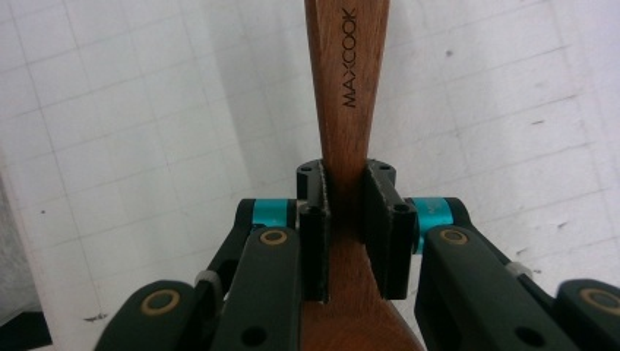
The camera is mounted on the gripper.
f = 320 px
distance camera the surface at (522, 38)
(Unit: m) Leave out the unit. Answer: 0.123
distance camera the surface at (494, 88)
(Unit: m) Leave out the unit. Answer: 0.125
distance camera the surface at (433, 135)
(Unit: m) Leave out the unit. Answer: 0.127
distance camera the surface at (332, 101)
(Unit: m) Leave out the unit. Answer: 0.083
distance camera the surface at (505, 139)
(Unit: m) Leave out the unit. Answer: 0.125
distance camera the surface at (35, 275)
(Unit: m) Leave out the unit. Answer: 0.139
